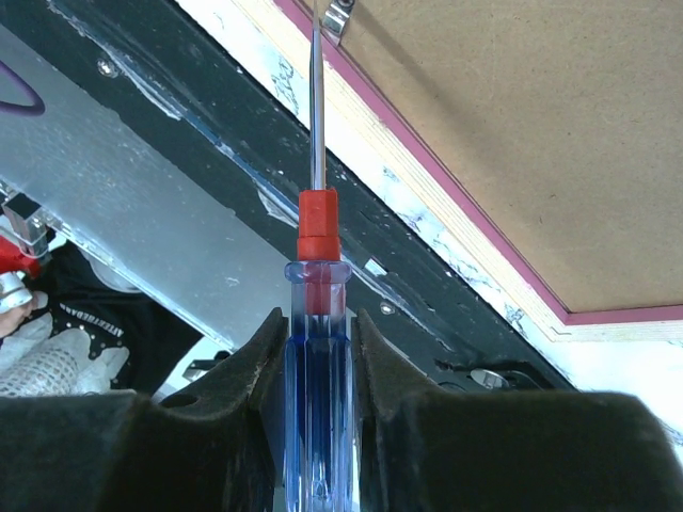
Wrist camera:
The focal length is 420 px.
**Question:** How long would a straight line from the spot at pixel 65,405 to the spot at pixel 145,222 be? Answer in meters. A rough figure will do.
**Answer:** 0.44 m.

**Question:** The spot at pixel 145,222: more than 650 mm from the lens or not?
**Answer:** Nope.

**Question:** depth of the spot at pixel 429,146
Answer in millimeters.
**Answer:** 170 mm.

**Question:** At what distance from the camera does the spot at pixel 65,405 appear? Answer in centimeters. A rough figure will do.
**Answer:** 3 cm.

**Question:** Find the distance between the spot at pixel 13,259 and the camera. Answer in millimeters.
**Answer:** 785 mm.

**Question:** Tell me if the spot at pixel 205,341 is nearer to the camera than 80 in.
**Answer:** Yep.

